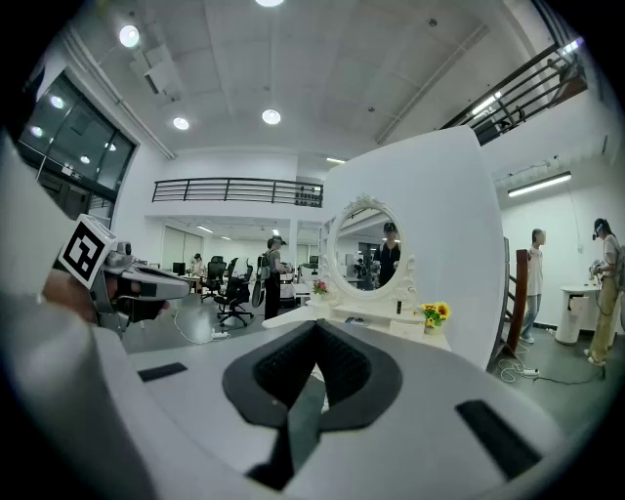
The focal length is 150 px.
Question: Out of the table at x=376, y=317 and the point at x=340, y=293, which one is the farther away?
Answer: The point at x=340, y=293

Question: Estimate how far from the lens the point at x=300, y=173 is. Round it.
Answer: 4.7 m

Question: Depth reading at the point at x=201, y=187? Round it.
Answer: 3.7 m

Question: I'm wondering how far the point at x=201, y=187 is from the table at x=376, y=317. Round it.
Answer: 5.4 m

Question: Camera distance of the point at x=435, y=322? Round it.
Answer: 0.6 m

